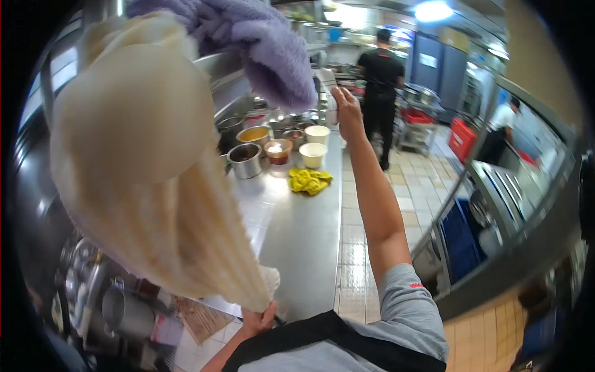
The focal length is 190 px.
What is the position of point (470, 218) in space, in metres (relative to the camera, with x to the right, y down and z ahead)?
(0.843, 0.113, 0.680)

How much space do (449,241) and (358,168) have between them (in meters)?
0.86

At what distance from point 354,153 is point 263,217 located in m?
0.53

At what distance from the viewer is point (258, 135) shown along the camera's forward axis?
1.07 m

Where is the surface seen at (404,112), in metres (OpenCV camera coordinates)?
(1.413, -1.176, 2.217)

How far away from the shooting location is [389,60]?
1.32 m

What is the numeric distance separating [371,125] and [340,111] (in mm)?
1786

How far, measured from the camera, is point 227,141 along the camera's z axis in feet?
4.82

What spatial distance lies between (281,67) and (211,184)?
0.08 metres

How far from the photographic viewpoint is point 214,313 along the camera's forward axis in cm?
119.9

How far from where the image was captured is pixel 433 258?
922 mm

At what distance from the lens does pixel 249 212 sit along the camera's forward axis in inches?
31.98

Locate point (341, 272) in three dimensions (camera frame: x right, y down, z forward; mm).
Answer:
(303, 610, 1423)

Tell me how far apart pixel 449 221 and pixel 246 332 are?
1089 mm

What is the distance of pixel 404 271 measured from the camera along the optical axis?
0.815ft

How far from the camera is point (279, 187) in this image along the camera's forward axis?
2.966 feet

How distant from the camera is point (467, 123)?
2013mm
